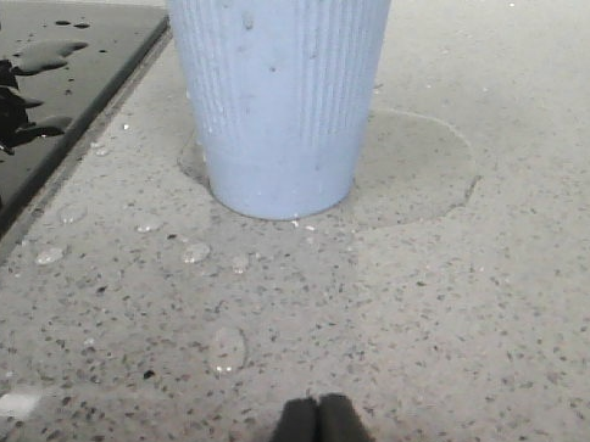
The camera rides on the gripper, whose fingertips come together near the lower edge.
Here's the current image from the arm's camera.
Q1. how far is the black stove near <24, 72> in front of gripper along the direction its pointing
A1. 0.229 meters

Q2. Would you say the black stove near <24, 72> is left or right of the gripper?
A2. left

